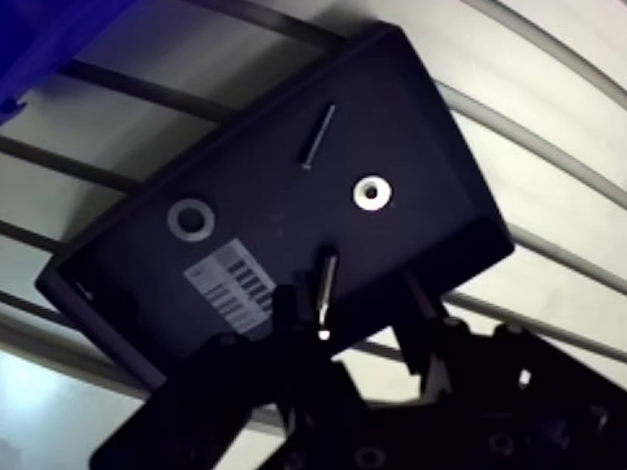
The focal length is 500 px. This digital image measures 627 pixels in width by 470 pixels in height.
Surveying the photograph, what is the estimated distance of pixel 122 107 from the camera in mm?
216

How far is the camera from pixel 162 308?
0.860 feet

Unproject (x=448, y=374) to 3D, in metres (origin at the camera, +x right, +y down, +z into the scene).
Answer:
(0.032, 0.032, 0.111)

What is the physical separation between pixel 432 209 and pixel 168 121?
13.6 cm

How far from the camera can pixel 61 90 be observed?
208 mm

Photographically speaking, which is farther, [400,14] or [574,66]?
[574,66]

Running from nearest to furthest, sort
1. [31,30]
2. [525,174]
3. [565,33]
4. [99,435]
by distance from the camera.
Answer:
[31,30] < [565,33] < [525,174] < [99,435]

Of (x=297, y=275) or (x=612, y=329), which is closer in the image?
(x=297, y=275)

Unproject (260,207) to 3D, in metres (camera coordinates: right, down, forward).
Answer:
(-0.026, -0.013, 0.239)

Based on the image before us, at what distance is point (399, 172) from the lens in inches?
9.34

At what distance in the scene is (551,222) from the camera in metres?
0.264

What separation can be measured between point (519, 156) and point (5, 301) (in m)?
0.309

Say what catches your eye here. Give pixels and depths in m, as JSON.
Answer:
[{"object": "short thick bolt", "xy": [325, 281], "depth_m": 0.250}, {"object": "long thin screw", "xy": [321, 134], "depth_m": 0.221}, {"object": "black tray", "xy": [419, 148], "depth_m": 0.233}, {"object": "white label", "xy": [229, 284], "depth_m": 0.258}]

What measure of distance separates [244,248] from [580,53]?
0.203m

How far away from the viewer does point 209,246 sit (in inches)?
9.71

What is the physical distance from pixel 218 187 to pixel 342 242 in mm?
67

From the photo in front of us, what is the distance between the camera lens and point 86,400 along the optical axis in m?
0.286

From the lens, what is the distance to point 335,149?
22.9 cm
